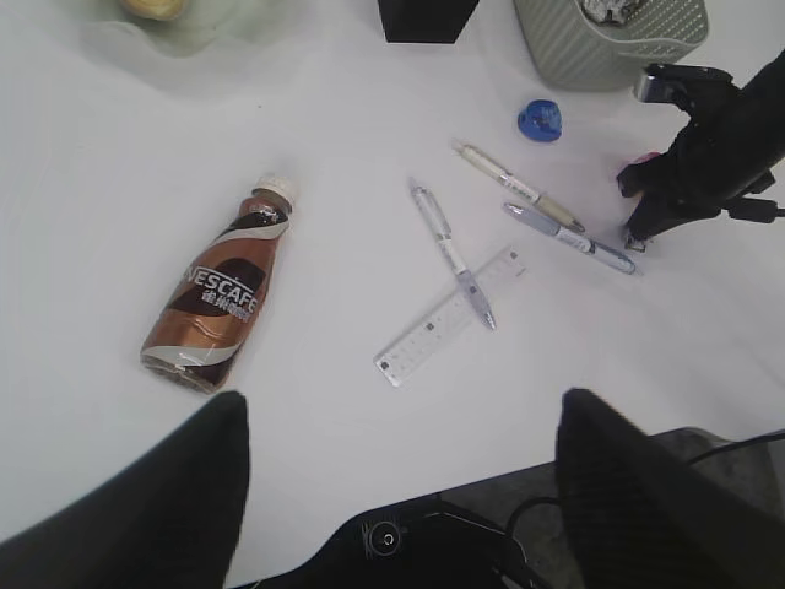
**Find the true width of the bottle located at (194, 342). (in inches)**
2 in

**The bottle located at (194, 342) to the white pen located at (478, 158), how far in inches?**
12 in

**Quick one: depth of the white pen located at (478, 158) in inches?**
22 in

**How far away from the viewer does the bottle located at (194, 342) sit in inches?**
15 in

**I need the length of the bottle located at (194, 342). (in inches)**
6 in

